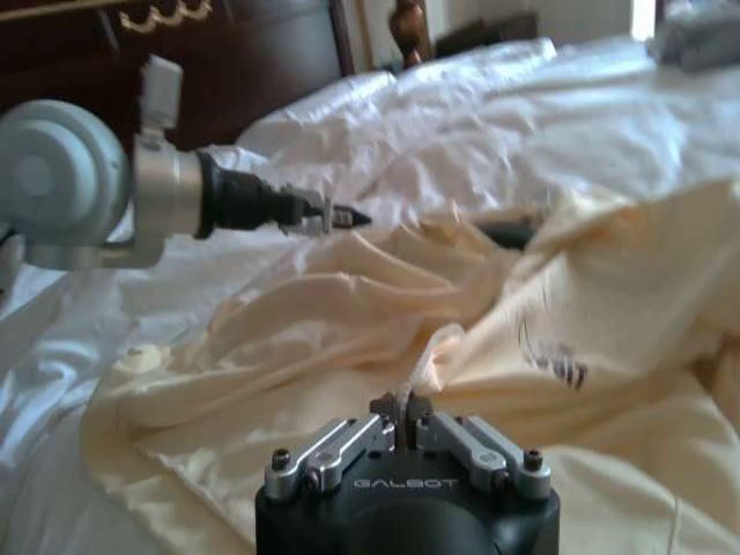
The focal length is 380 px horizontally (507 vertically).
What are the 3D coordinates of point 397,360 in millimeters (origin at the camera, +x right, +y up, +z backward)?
(24, -59, -405)

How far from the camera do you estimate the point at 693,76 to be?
33.01 inches

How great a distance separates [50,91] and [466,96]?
4.256 ft

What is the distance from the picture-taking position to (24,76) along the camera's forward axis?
1137 mm

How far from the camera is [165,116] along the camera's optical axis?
0.33 metres

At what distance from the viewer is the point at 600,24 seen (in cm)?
285.4

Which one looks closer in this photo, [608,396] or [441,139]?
[608,396]

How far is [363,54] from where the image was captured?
224.0 cm

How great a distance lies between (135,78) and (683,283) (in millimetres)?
1610

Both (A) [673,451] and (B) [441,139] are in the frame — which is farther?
(B) [441,139]

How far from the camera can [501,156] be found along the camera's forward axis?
77.2cm

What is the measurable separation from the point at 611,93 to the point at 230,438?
985mm

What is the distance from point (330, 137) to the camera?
1.01 meters

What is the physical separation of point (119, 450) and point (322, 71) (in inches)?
72.66

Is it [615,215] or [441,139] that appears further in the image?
[441,139]

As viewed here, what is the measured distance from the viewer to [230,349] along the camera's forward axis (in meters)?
0.48

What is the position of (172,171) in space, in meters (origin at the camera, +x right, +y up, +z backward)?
(-0.177, 0.076, -0.327)
